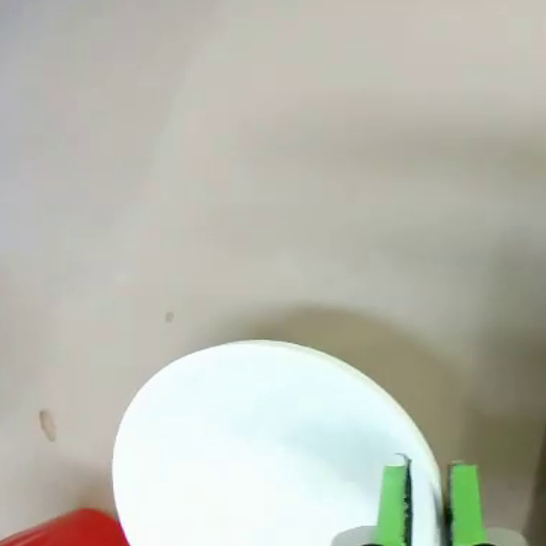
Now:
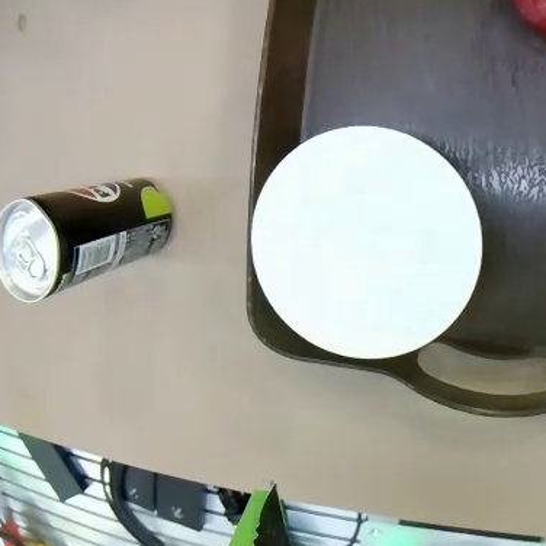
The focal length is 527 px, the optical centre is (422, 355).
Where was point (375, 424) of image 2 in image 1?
out of view
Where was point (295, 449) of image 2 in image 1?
out of view
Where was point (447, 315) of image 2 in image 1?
out of view
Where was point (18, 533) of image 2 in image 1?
out of view
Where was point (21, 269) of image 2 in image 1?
out of view
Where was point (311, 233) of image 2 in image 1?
out of view
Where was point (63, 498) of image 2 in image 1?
out of view
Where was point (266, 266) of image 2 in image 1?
out of view
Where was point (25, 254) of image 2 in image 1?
out of view
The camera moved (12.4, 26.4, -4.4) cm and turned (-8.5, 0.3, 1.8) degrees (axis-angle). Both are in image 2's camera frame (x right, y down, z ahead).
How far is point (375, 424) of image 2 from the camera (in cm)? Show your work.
Match in image 1: out of view, so can't triangulate
Depth ≈ 34.4 cm
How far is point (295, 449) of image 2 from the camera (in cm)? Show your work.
Match in image 1: out of view, so can't triangulate
Depth ≈ 35.6 cm
